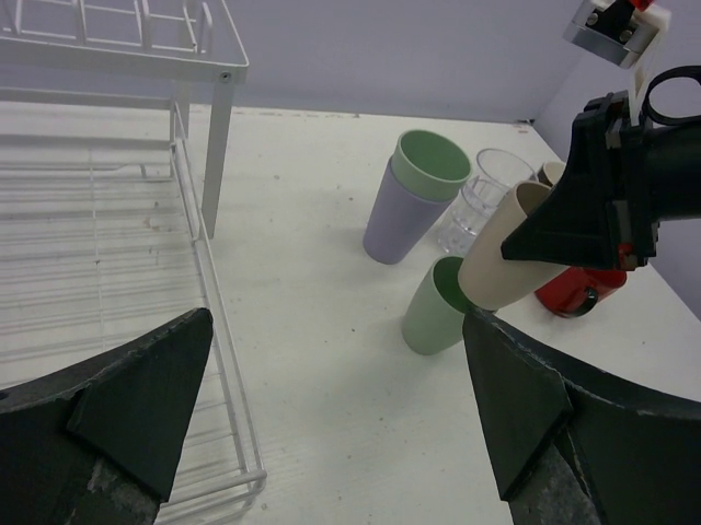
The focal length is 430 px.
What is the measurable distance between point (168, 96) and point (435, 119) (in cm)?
48.1

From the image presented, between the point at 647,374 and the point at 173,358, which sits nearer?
the point at 173,358

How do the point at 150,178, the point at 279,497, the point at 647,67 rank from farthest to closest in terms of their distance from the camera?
the point at 150,178 > the point at 279,497 > the point at 647,67

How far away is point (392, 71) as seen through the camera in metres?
0.77

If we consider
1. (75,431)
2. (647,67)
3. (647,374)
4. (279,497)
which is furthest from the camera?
(647,374)

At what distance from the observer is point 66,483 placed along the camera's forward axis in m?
0.08

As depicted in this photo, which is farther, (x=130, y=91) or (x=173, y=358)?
(x=130, y=91)

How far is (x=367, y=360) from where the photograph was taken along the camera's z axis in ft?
1.50

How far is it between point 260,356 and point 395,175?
0.767ft

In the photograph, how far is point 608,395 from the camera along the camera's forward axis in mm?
73

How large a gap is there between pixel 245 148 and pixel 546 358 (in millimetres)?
578

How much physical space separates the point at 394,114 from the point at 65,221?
2.017 feet

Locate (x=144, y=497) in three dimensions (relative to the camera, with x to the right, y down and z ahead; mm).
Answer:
(-53, 57, 104)

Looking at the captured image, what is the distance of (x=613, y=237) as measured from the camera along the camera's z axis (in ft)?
0.85

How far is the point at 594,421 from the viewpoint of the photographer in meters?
0.07

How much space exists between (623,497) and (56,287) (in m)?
0.47

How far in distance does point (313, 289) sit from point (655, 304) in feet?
1.89

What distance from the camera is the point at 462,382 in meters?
0.48

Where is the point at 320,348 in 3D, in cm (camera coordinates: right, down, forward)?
(-3.9, 8.7, 45.0)

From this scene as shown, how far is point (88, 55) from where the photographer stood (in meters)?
0.25

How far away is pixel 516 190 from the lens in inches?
13.18

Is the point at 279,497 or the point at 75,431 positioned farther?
the point at 279,497

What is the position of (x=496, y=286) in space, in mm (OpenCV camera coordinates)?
(119, 17, 363)
